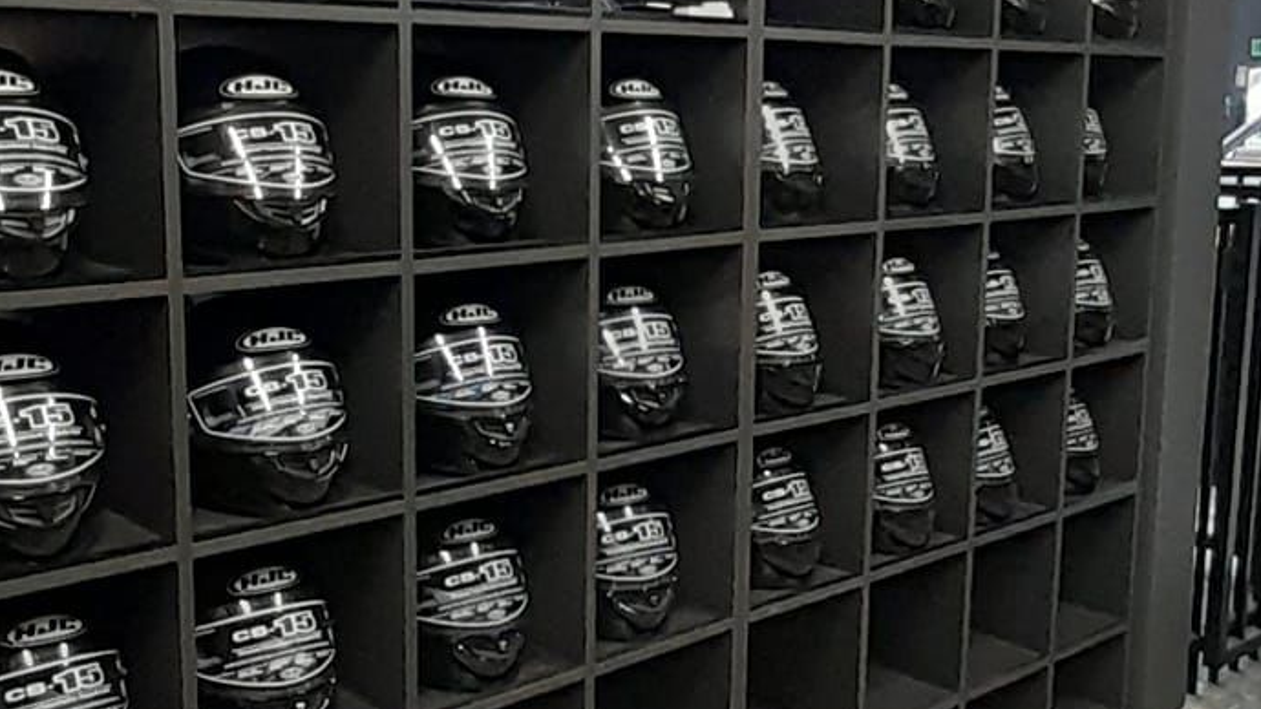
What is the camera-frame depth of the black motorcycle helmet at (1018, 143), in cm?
347.7
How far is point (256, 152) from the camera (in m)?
2.12
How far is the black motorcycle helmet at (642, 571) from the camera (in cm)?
270.9
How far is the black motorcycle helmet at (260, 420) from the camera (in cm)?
215.2
